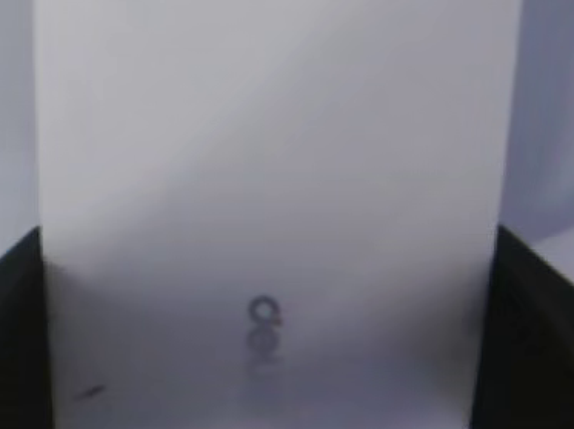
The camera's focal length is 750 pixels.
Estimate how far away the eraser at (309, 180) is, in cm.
10.1
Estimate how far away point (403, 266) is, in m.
0.10
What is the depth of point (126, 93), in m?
0.10
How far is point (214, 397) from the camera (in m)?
0.11
